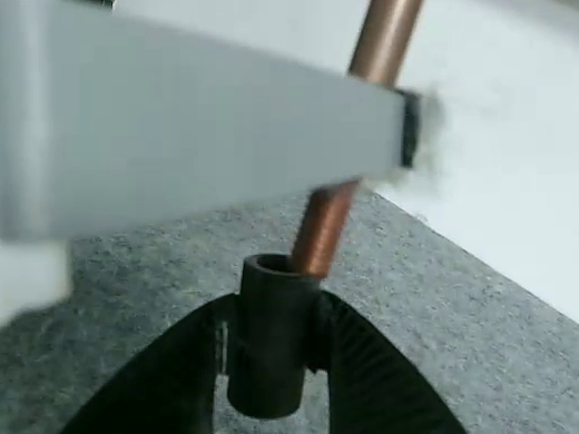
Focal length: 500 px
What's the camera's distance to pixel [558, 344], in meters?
0.390 meters
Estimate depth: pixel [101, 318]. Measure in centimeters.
26.7 centimeters
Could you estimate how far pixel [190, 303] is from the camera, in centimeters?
29.7 centimeters
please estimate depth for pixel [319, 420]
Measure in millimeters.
259 millimeters
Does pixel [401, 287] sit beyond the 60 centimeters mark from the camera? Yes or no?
no
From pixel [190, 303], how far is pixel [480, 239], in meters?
0.289 meters
